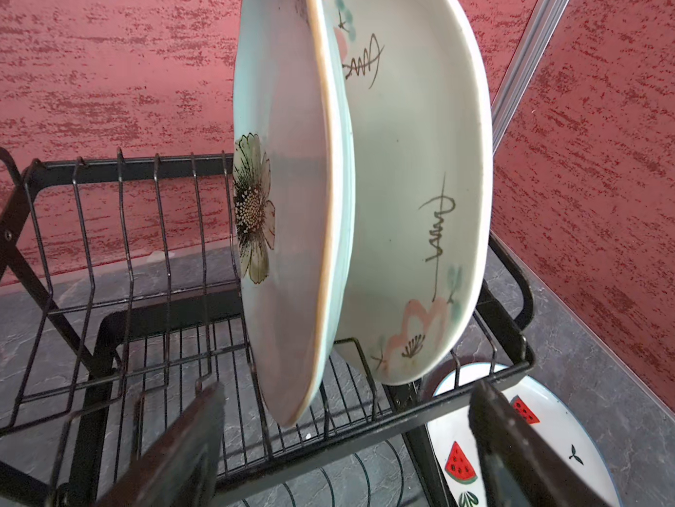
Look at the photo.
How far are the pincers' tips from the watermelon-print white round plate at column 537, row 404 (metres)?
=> 0.427 m
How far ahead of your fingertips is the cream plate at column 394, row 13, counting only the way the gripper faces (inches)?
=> 4.1 in
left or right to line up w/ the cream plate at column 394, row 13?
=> Right
